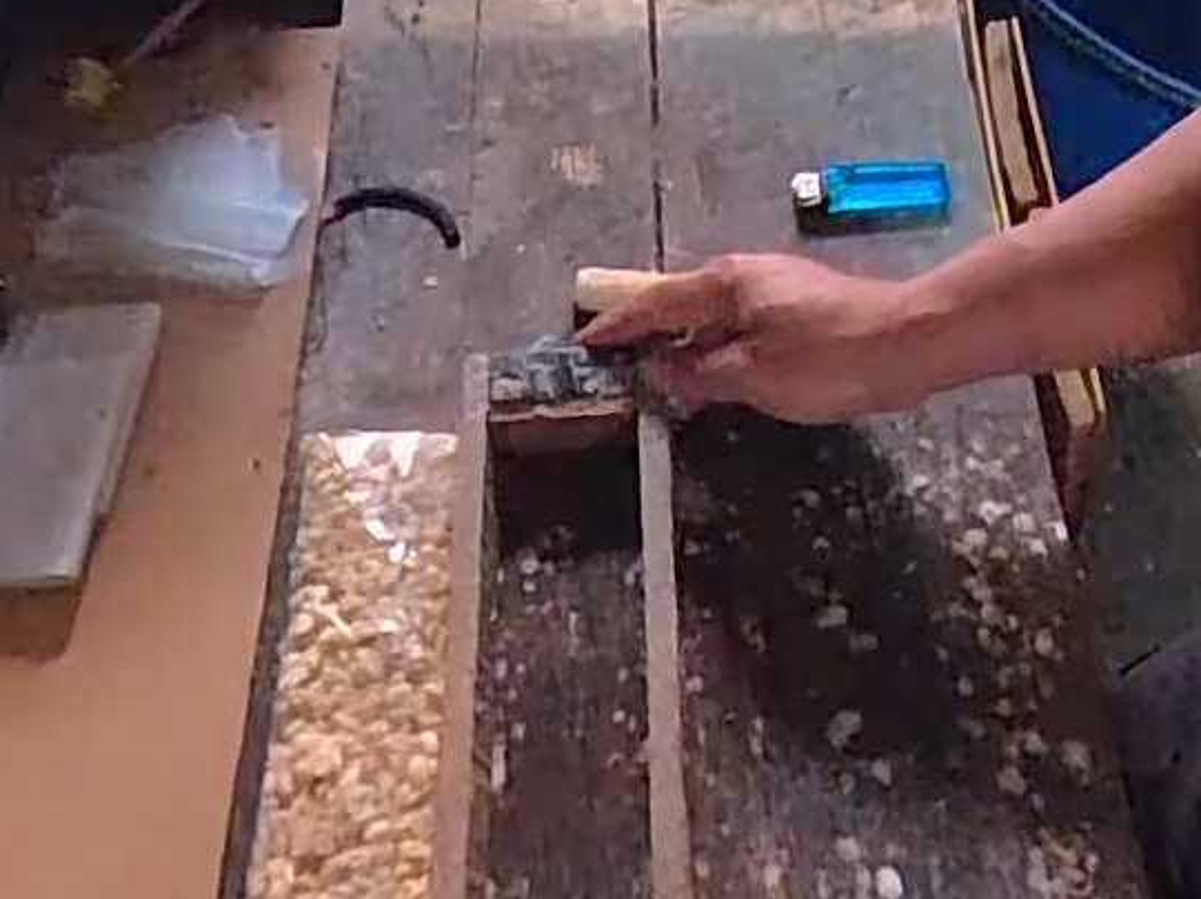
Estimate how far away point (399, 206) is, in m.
0.641
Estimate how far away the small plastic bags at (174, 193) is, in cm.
68.2
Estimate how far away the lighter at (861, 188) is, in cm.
66.5
